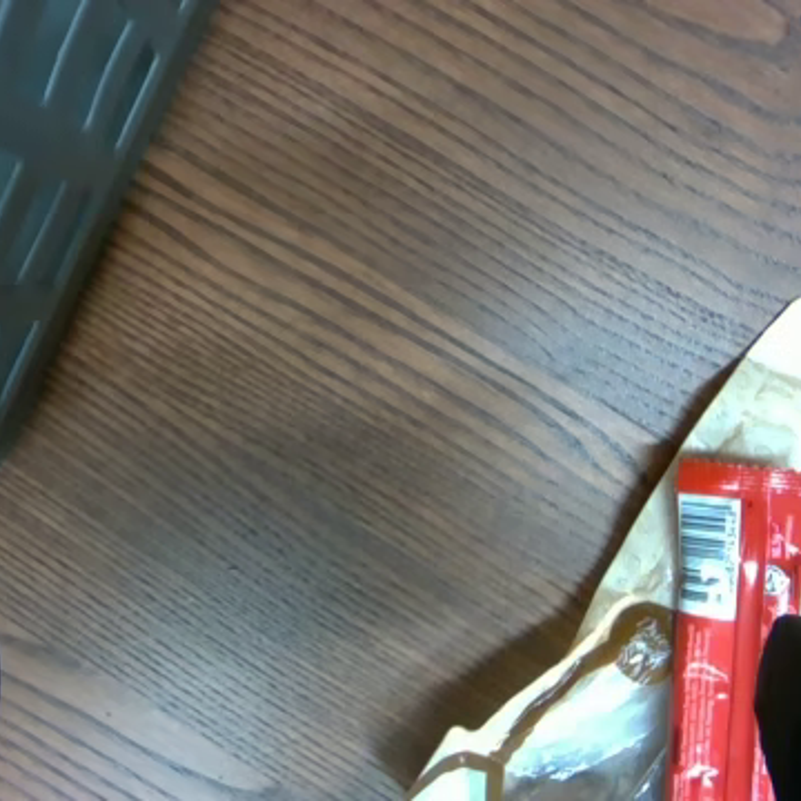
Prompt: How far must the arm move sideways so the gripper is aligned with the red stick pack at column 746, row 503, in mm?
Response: 103 millimeters to the right, roughly.

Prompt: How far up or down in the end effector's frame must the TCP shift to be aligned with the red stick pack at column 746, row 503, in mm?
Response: It's 37 millimeters down.

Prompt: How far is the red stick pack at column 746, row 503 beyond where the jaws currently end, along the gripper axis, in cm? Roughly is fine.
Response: Something like 9 centimeters.

